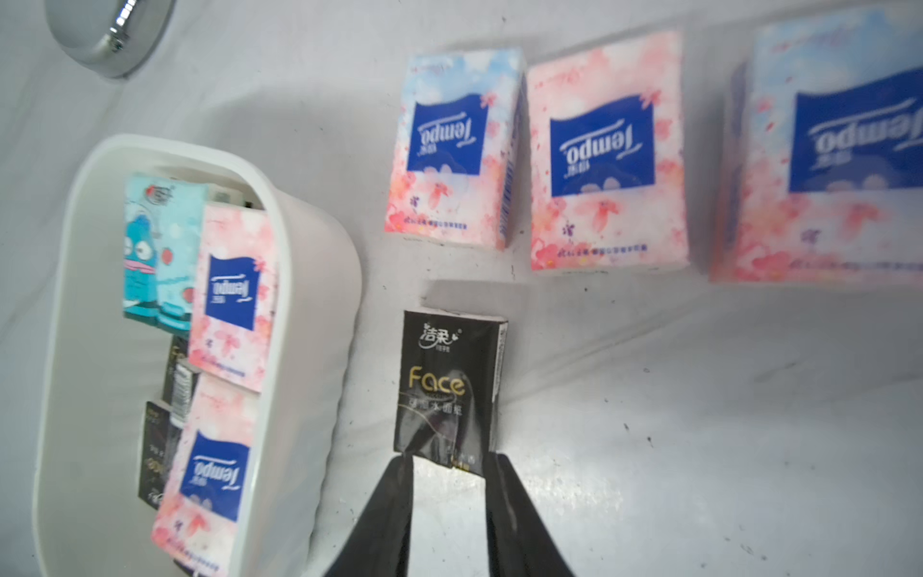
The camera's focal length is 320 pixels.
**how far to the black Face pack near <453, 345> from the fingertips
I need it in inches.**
approx 2.0 in

